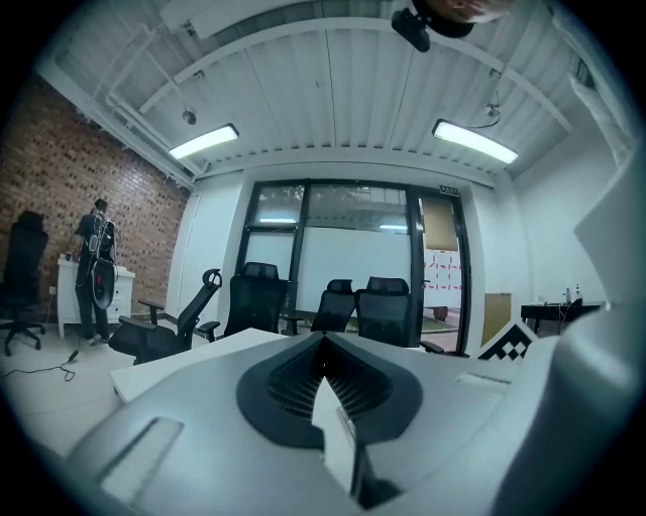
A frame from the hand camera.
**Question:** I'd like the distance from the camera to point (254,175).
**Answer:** Estimated at 216 cm.

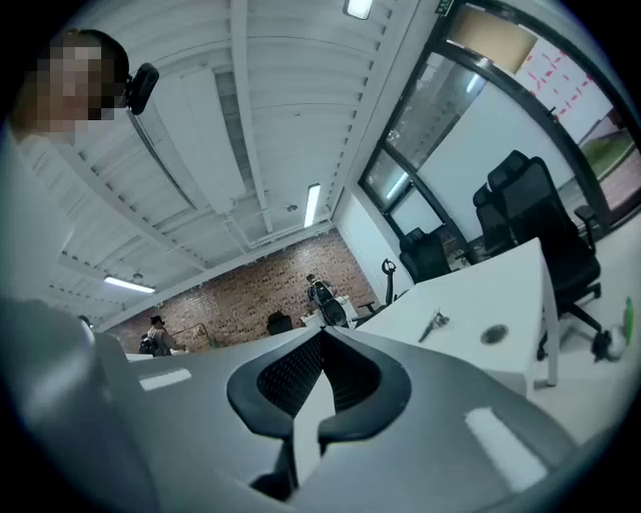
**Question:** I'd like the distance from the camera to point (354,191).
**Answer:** Estimated at 266 cm.

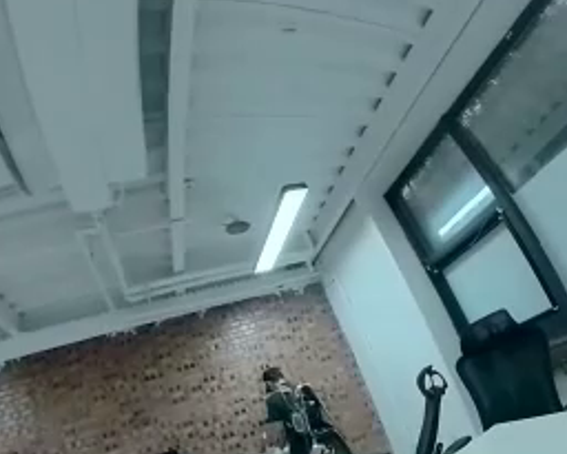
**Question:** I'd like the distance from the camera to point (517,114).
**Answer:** Estimated at 189 cm.

